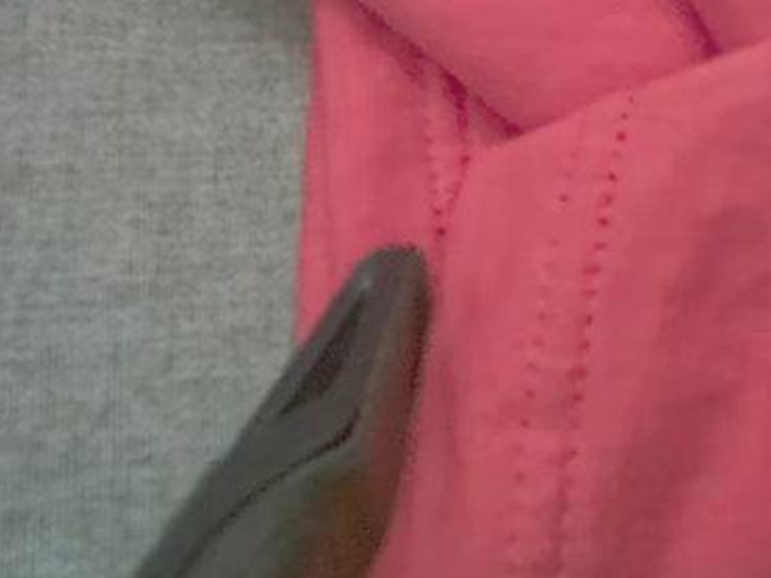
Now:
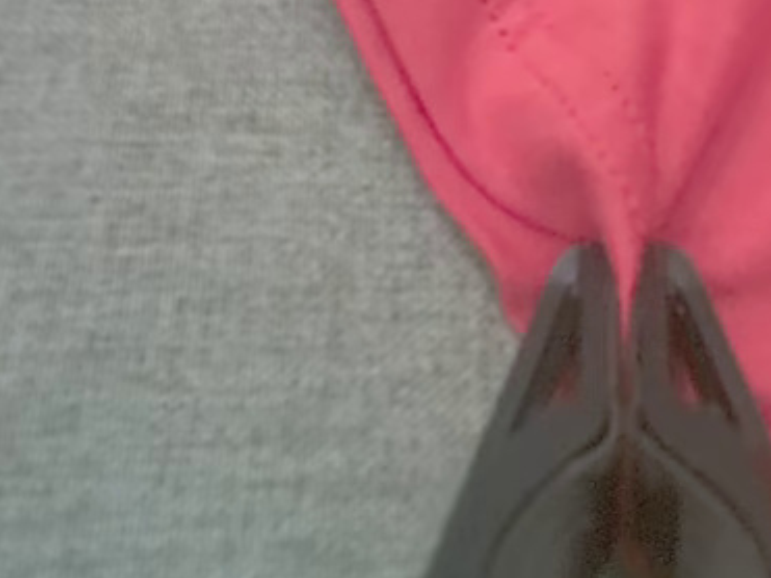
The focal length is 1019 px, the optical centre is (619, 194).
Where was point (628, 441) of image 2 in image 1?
on the gripper
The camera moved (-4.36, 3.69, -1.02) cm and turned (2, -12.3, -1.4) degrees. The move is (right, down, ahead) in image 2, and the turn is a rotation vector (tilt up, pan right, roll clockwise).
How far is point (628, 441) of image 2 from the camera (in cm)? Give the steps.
In image 1: it moves with the camera, so can't triangulate
Depth by eye ~ 8.0 cm
